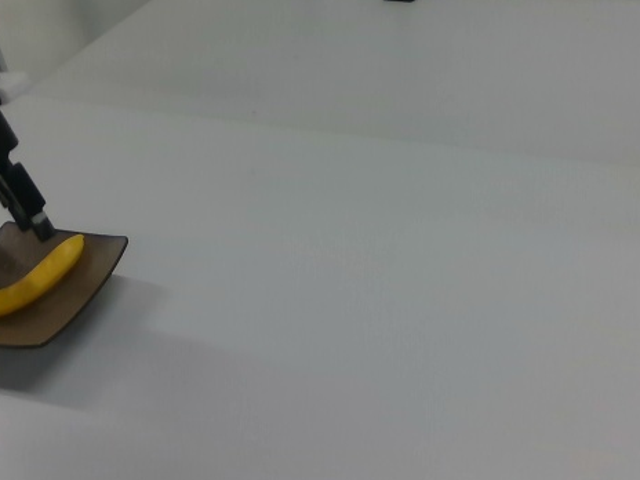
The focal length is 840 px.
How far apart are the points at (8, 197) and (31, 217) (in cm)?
3.6
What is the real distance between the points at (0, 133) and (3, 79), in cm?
7.1
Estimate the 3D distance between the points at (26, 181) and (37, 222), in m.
0.057
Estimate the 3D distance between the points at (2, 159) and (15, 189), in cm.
4.8
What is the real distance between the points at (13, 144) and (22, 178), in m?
0.058
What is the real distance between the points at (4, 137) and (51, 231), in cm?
12.7
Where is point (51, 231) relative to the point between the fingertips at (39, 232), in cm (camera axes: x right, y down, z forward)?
3.0, -0.5, -4.8
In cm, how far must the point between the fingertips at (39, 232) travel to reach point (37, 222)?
6.2
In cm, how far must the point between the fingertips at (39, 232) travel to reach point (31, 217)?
6.8
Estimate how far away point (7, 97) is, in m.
0.967
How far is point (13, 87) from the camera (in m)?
0.976
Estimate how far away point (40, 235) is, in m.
1.028
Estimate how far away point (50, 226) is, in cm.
102.6
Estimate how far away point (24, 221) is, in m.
1.108
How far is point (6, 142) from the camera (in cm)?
101.4
